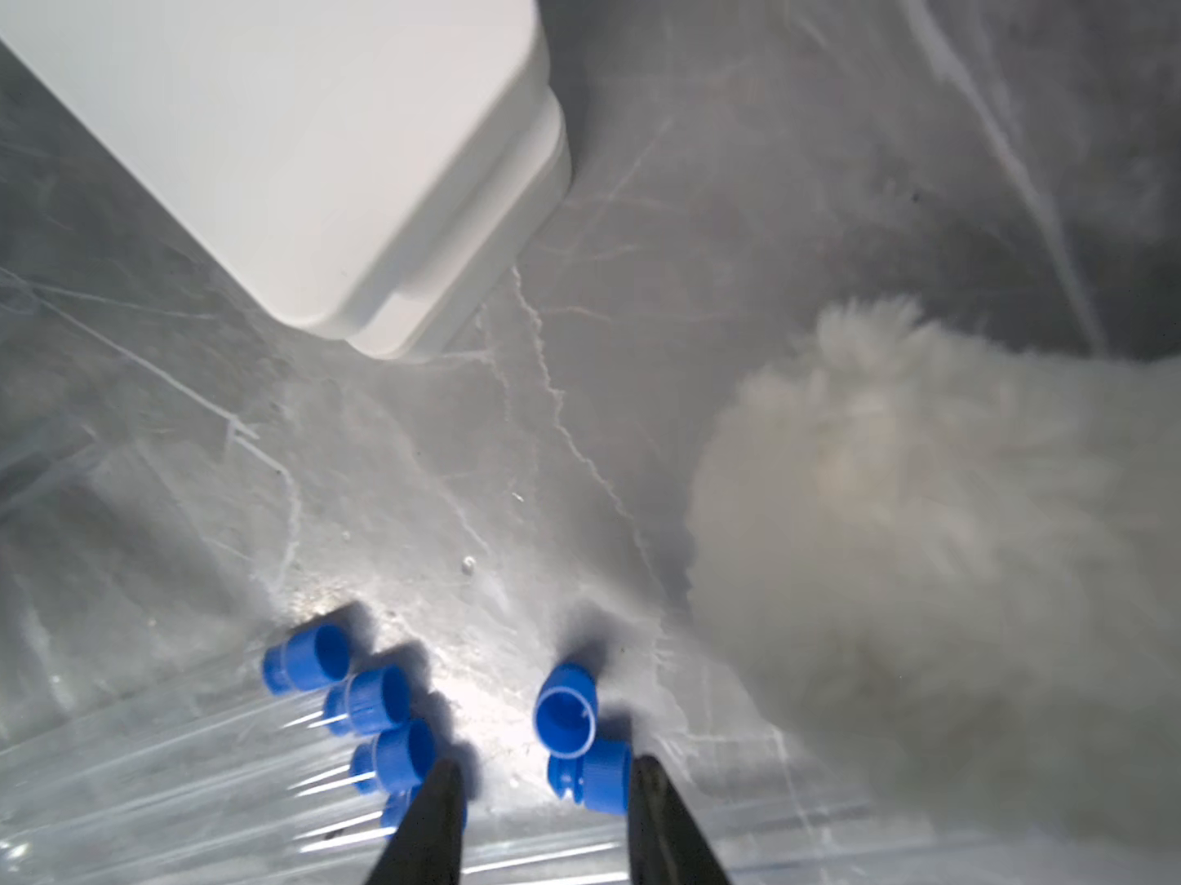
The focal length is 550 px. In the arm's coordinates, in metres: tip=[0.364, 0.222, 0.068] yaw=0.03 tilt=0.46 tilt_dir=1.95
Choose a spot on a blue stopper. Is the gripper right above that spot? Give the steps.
Blue stopper: pixel (566, 701)
Where the gripper would land: (559, 694)
Offset right in the picture ≈ 0.002 m
Offset up in the picture ≈ -0.003 m
Picture right, in the arm's axes = (cos(yaw), sin(yaw)) = (cos(0.03), sin(0.03)) = (1.000, 0.030)
Picture up, in the arm's axes = (-sin(yaw), cos(yaw)) = (-0.030, 1.000)
Move = offset right × picture right + offset up × picture up = 0.002 × (1.000, 0.030) + (-0.003) × (-0.030, 1.000) = (0.002, -0.003) m
Target = tip + move = (0.364, 0.222) + (0.002, -0.003) = (0.366, 0.219) m
Distance to move = √(0.002² + (-0.003)²) = 0.004 m
Lined up (within 0.02 m)? 0.004 < 0.02, so yes
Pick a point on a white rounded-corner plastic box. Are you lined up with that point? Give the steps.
White rounded-corner plastic box: pixel (343, 137)
Where the gripper would land: (559, 694)
Offset right in the picture ≈ -0.031 m
Offset up in the picture ≈ 0.102 m
Picture right, in the arm's axes = (cos(yaw), sin(yaw)) = (cos(0.03), sin(0.03)) = (1.000, 0.030)
Picture up, in the arm's axes = (-sin(yaw), cos(yaw)) = (-0.030, 1.000)
Move = offset right × picture right + offset up × picture up = -0.031 × (1.000, 0.030) + 0.102 × (-0.030, 1.000) = (-0.034, 0.101) m
Target = tip + move = (0.364, 0.222) + (-0.034, 0.101) = (0.330, 0.323) m
Distance to move = √((-0.034)² + 0.101²) = 0.107 m
Lined up (within 0.02 m)? 0.107 ≥ 0.02, so no
